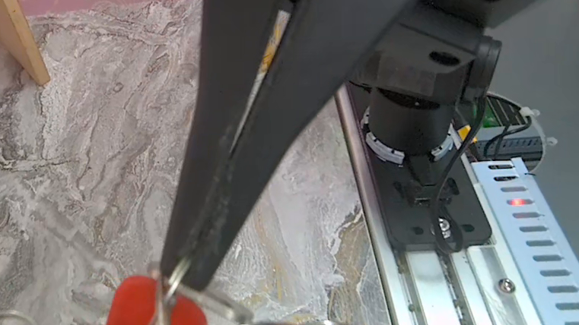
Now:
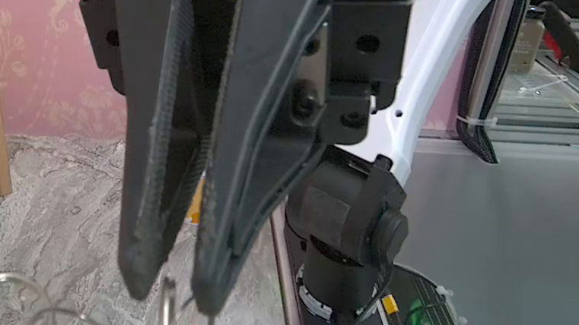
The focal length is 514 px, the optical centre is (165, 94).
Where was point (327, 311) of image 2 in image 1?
[399, 156]
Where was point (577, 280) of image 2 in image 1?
out of view
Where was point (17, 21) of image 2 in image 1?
out of view
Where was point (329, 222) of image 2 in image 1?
[400, 69]
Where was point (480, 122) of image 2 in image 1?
out of view
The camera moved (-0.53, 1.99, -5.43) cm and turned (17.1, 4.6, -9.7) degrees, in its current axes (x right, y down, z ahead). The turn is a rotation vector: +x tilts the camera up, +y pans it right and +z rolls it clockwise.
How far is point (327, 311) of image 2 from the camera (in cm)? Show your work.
Same point in image 1: (399, 156)
Lens distortion: small, but non-square pixels can throw off triangulation
Depth ≈ 44.7 cm
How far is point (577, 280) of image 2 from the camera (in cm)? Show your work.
Same point in image 1: out of view, so can't triangulate
Depth ≈ 50.5 cm
